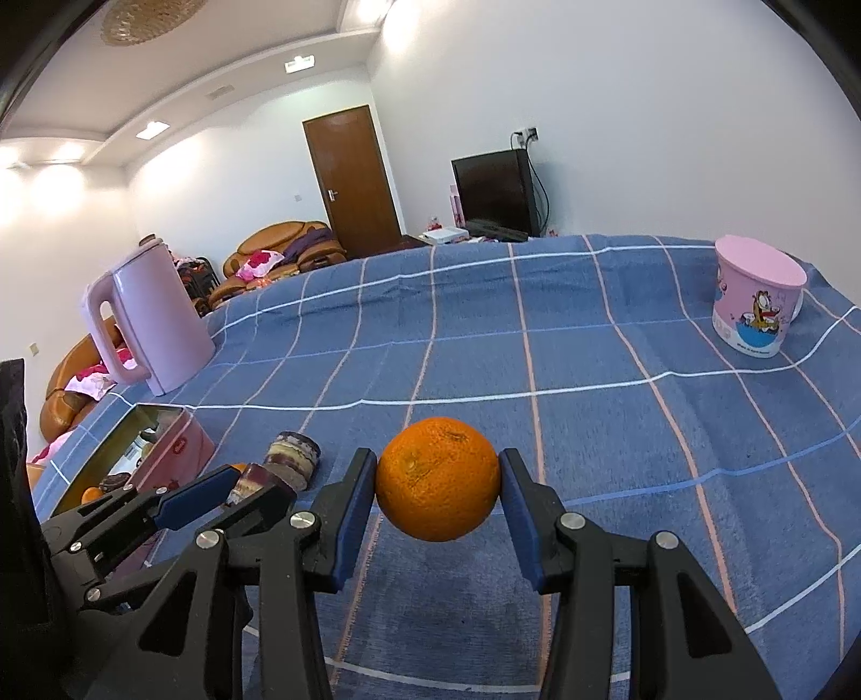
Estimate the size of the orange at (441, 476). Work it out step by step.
Real size ≈ 4.4 cm
Endpoints: (393, 525), (483, 435)
Apparent size = √((483 - 393)² + (525 - 435)²) = 127 px
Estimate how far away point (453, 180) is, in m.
2.29
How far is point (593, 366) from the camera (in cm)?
23.5
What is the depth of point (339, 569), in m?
0.06
